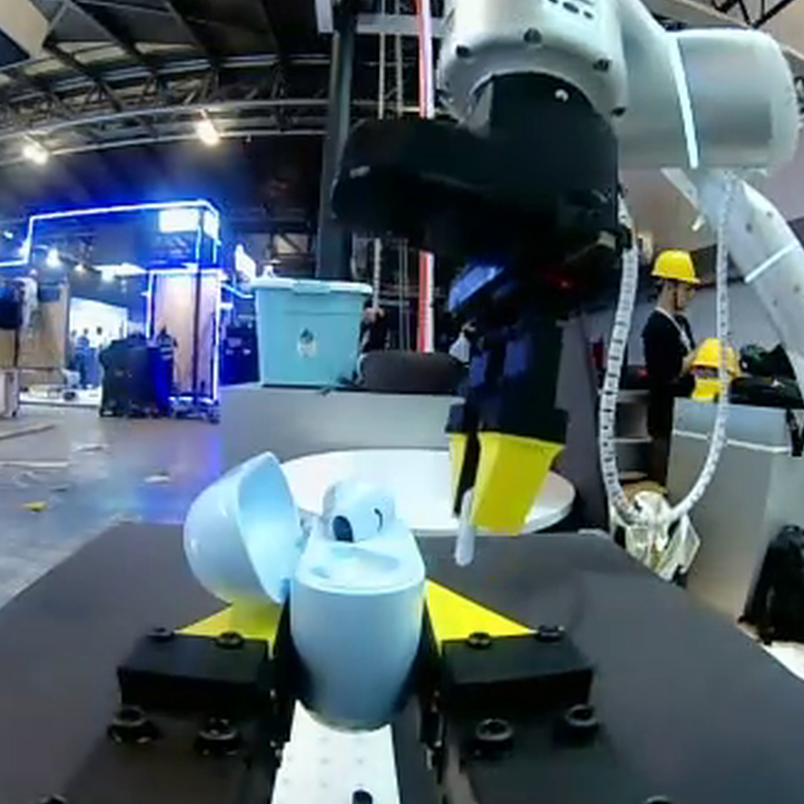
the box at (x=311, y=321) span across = 0.29 m
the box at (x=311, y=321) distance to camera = 1.48 m
